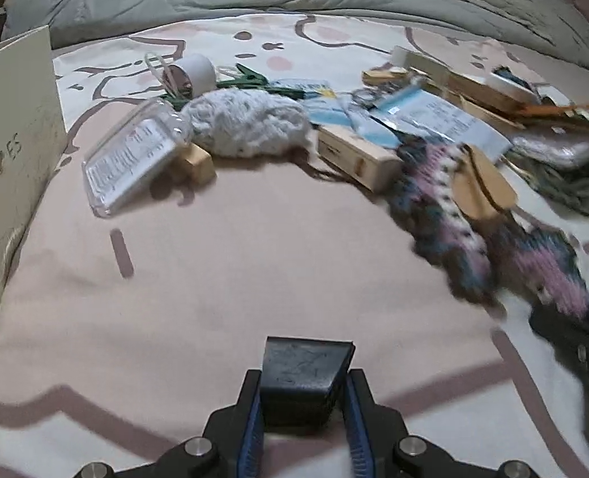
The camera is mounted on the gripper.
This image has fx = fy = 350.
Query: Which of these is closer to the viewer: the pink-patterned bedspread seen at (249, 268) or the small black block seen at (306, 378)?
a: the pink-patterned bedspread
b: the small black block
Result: b
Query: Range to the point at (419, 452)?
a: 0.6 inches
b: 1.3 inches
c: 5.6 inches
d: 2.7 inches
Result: d
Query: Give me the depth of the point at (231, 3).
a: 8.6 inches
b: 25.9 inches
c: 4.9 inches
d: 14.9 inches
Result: b
